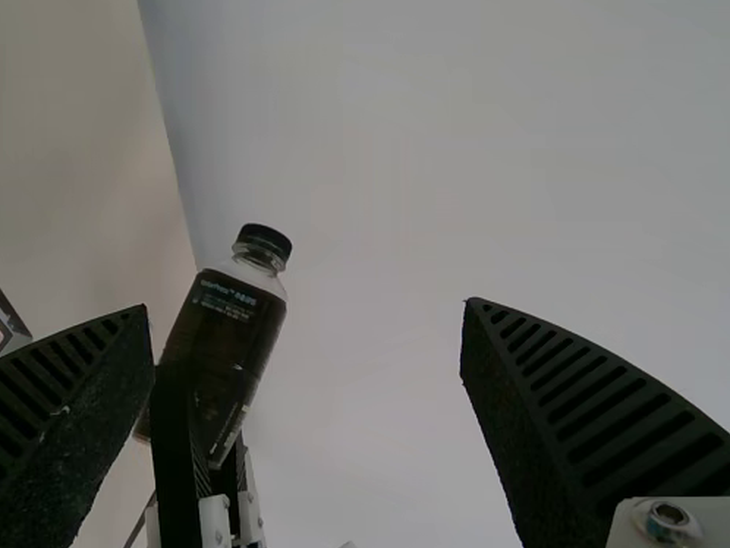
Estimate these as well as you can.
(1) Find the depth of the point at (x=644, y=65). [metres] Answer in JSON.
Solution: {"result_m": 0.388}
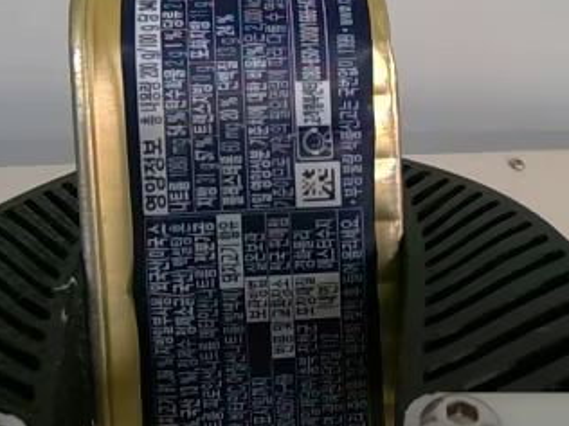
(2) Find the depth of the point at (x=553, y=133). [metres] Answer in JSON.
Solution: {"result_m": 0.664}
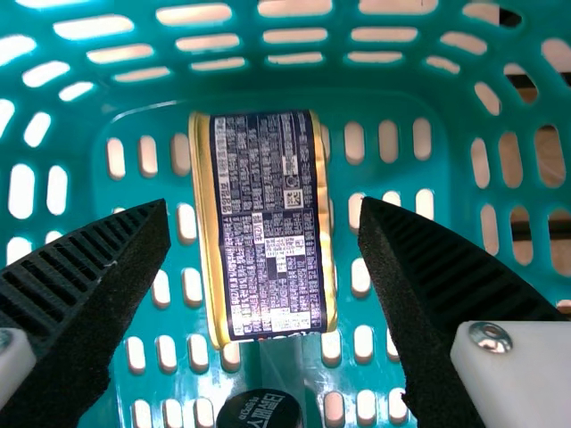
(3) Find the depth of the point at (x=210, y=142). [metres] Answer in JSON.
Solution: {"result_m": 0.139}
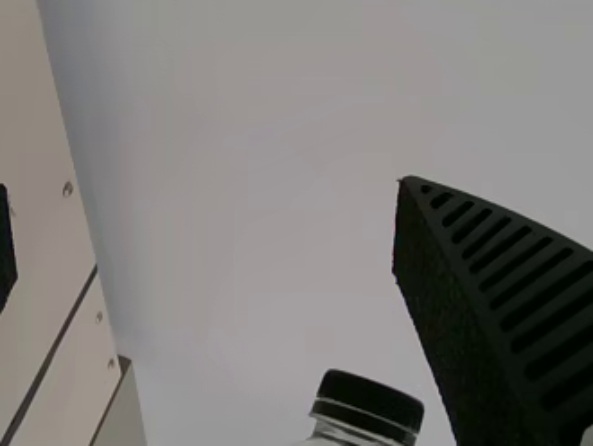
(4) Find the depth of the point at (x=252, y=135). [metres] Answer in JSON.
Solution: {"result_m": 0.592}
